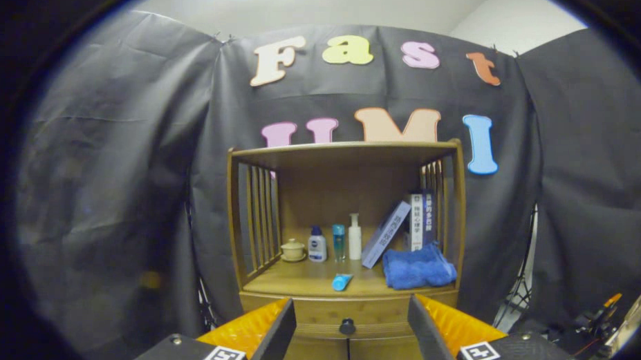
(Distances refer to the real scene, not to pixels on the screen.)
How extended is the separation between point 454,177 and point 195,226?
3.053 ft

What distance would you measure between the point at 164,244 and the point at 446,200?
1.00 metres

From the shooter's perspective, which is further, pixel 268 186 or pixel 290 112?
pixel 290 112

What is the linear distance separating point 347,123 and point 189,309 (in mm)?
1103

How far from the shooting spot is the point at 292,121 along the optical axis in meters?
0.93

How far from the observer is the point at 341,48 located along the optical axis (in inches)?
37.39

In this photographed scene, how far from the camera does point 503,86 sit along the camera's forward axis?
828 mm

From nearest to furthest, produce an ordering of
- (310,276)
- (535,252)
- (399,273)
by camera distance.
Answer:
(399,273) < (310,276) < (535,252)

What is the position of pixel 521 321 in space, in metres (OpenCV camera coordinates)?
(1.146, 0.895, 0.644)

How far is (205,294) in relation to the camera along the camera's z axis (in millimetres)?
808

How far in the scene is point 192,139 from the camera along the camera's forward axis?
88.4 cm

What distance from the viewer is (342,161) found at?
0.69m

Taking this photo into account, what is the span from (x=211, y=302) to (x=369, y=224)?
822mm

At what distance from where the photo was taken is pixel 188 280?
0.72 meters

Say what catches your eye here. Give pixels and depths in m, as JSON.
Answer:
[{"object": "blue tube", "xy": [342, 280], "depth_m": 0.492}, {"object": "countertop", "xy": [299, 280], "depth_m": 0.562}, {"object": "drawer", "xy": [320, 313], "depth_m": 0.452}, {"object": "folded blue towel", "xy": [418, 267], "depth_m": 0.462}]

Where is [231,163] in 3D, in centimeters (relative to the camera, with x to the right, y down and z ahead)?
(-22.6, -5.5, 54.9)

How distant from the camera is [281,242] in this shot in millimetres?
839

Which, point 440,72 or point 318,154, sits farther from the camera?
point 440,72
